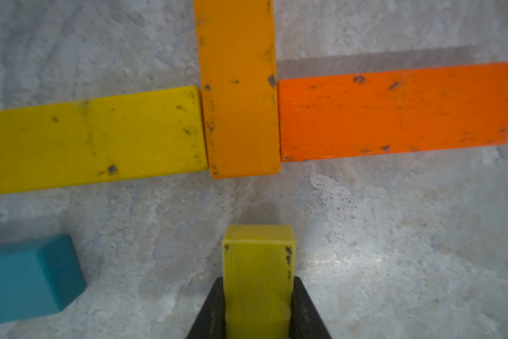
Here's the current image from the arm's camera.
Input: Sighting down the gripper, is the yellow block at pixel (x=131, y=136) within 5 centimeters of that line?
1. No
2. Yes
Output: 1
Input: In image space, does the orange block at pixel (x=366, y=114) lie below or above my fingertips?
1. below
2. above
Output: 2
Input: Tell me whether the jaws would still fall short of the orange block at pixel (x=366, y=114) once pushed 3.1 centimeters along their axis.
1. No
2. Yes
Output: 1
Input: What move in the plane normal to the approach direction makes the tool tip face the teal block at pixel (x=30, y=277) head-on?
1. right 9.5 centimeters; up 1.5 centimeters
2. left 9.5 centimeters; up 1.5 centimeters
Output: 2
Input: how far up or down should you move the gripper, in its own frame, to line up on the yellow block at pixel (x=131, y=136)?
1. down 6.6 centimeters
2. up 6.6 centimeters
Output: 2
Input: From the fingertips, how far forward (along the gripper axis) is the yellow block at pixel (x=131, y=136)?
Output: 0.9 centimeters
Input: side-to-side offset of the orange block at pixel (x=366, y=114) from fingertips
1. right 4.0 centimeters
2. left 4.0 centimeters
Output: 1
